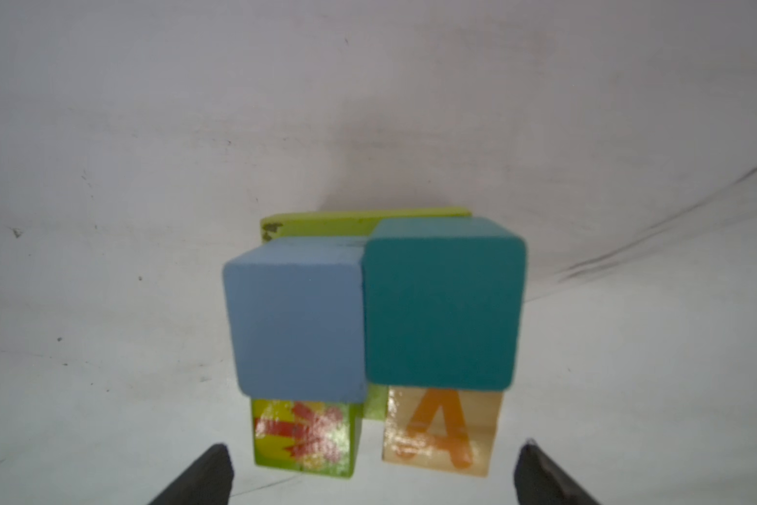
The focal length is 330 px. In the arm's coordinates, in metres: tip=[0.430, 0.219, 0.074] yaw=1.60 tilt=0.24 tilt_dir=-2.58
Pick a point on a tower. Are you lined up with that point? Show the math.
Tower: pixel (401, 263)
Where the gripper would land: (368, 463)
Gap right in the image: about 0.009 m
Gap up in the image: about 0.060 m
Image right, in the arm's axes = (cos(yaw), sin(yaw)) = (cos(1.60), sin(1.60)) = (-0.029, 1.000)
Image up, in the arm's axes = (-sin(yaw), cos(yaw)) = (-1.000, -0.029)
Move = gap right * image right + gap up * image up = 0.009 * (-0.029, 1.000) + 0.060 * (-1.000, -0.029) = (-0.060, 0.007) m
Goal = tip + move = (0.430, 0.219) + (-0.060, 0.007) = (0.370, 0.226) m
Distance to move = sqrt((-0.060)^2 + 0.007^2) = 0.060 m
Lined up (within 0.02 m)? 0.060 >= 0.02, so no
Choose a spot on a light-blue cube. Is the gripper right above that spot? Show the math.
Light-blue cube: pixel (294, 324)
Where the gripper would land: (368, 463)
Gap right in the image: about -0.013 m
Gap up in the image: about 0.046 m
Image right, in the arm's axes = (cos(yaw), sin(yaw)) = (cos(1.60), sin(1.60)) = (-0.029, 1.000)
Image up, in the arm's axes = (-sin(yaw), cos(yaw)) = (-1.000, -0.029)
Move = gap right * image right + gap up * image up = -0.013 * (-0.029, 1.000) + 0.046 * (-1.000, -0.029) = (-0.046, -0.014) m
Goal = tip + move = (0.430, 0.219) + (-0.046, -0.014) = (0.384, 0.205) m
Distance to move = sqrt((-0.046)^2 + (-0.014)^2) = 0.048 m
Lined up (within 0.02 m)? 0.048 >= 0.02, so no
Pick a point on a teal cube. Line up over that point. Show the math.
Teal cube: pixel (444, 303)
Where the gripper would land: (368, 463)
Gap right in the image: about 0.018 m
Gap up in the image: about 0.053 m
Image right, in the arm's axes = (cos(yaw), sin(yaw)) = (cos(1.60), sin(1.60)) = (-0.029, 1.000)
Image up, in the arm's axes = (-sin(yaw), cos(yaw)) = (-1.000, -0.029)
Move = gap right * image right + gap up * image up = 0.018 * (-0.029, 1.000) + 0.053 * (-1.000, -0.029) = (-0.054, 0.016) m
Goal = tip + move = (0.430, 0.219) + (-0.054, 0.016) = (0.376, 0.235) m
Distance to move = sqrt((-0.054)^2 + 0.016^2) = 0.056 m
Already lined up (within 0.02 m)? 0.056 >= 0.02, so no
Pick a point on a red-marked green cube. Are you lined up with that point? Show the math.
Red-marked green cube: pixel (303, 437)
Where the gripper would land: (368, 463)
Gap right in the image: about -0.017 m
Gap up in the image: about 0.011 m
Image right, in the arm's axes = (cos(yaw), sin(yaw)) = (cos(1.60), sin(1.60)) = (-0.029, 1.000)
Image up, in the arm's axes = (-sin(yaw), cos(yaw)) = (-1.000, -0.029)
Move = gap right * image right + gap up * image up = -0.017 * (-0.029, 1.000) + 0.011 * (-1.000, -0.029) = (-0.011, -0.017) m
Goal = tip + move = (0.430, 0.219) + (-0.011, -0.017) = (0.419, 0.202) m
Distance to move = sqrt((-0.011)^2 + (-0.017)^2) = 0.02025 m
Lined up (within 0.02 m)? 0.02025 >= 0.02, so no
